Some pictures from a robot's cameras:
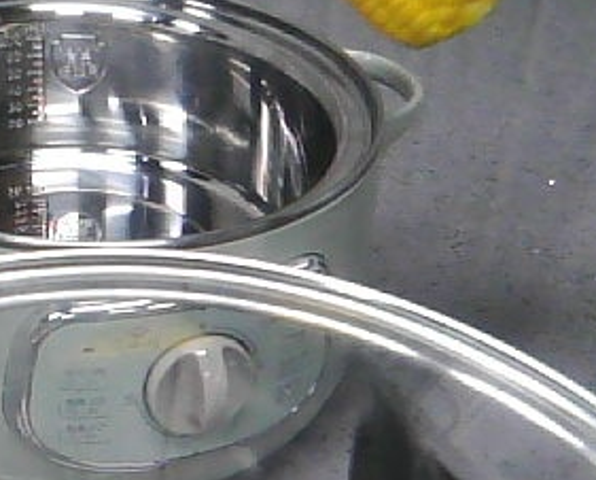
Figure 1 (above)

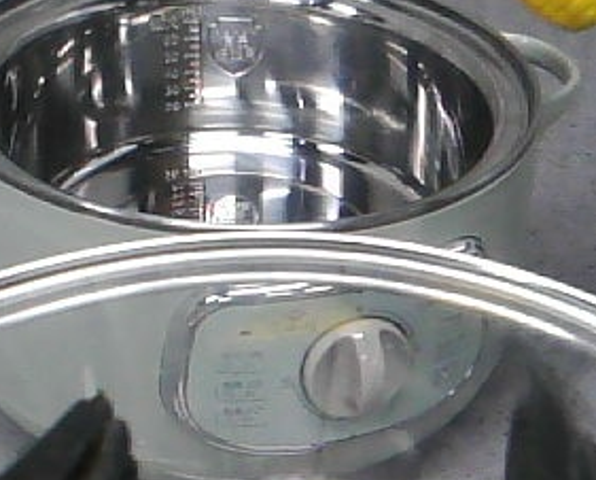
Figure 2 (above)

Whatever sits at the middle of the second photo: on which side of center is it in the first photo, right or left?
left
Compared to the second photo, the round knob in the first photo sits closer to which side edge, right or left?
left
